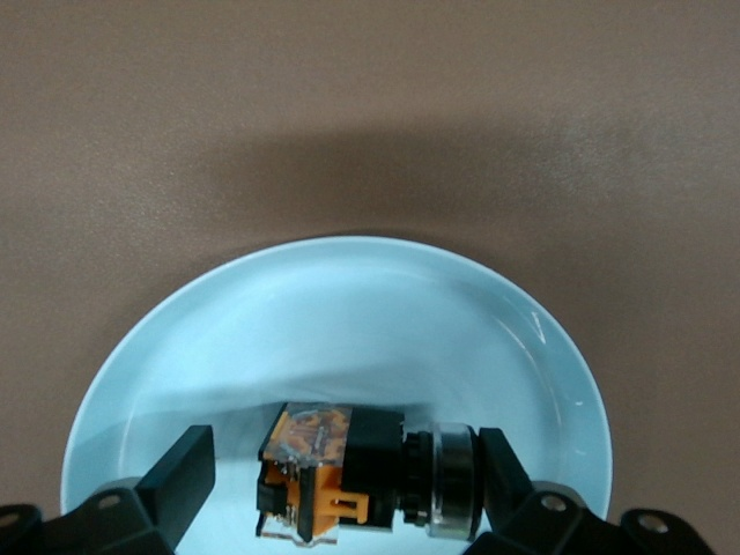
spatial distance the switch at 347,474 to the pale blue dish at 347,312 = 5.0 centimeters
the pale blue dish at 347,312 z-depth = 15.0 centimeters
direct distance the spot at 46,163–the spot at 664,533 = 19.1 centimeters
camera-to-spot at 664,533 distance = 9.2 centimeters
